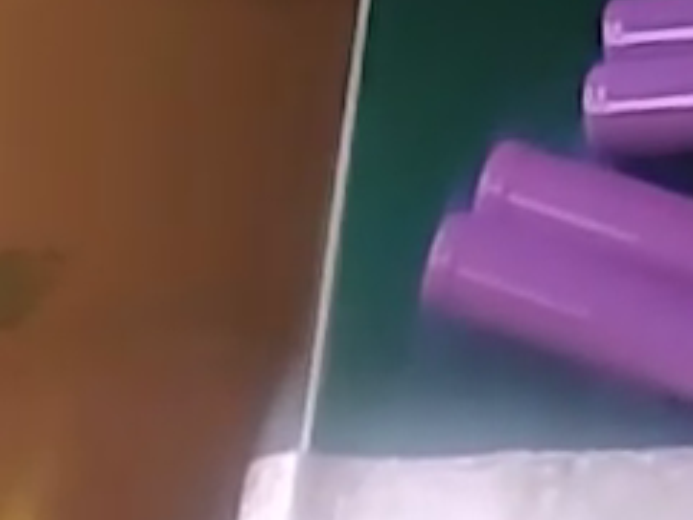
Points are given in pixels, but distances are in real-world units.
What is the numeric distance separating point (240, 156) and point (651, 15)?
0.287 m

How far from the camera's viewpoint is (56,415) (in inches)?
27.41

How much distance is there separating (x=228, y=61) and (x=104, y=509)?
0.189 metres

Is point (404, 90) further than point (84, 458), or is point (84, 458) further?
point (84, 458)

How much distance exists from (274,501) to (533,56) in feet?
0.591

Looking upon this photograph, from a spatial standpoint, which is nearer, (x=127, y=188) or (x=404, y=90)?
(x=404, y=90)

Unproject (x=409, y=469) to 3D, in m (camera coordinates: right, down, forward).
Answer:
(0.010, 0.033, 0.315)

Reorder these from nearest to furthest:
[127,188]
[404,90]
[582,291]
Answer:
[582,291]
[404,90]
[127,188]

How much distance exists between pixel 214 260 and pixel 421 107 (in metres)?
0.191

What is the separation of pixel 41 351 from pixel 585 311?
387 mm

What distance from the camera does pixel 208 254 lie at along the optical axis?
2.153 ft

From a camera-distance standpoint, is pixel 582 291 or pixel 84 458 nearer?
pixel 582 291

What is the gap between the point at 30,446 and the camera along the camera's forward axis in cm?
70.1

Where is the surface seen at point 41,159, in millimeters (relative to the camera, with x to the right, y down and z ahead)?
(-96, -33, 640)

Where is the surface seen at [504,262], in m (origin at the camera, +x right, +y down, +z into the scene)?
(0.026, 0.001, 0.327)

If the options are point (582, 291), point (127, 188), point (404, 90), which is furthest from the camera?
point (127, 188)

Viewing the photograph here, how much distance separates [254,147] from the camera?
0.626 metres

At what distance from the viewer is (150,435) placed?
69.7cm

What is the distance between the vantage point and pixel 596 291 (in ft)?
1.064

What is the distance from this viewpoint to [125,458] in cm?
70.3

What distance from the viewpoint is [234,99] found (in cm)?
61.3

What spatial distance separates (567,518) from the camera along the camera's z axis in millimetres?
306
